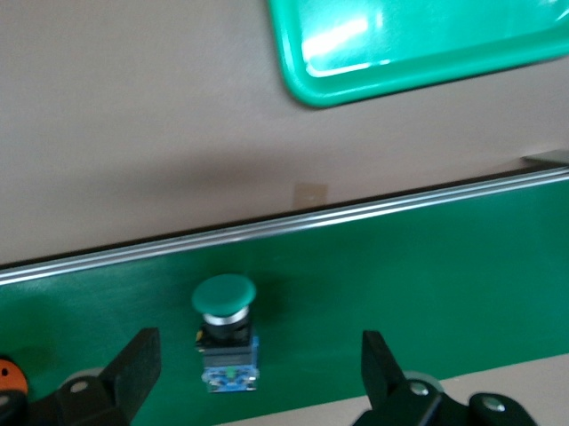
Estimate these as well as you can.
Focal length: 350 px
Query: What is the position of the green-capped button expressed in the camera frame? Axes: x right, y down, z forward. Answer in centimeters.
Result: (-4.2, 5.3, 22.4)
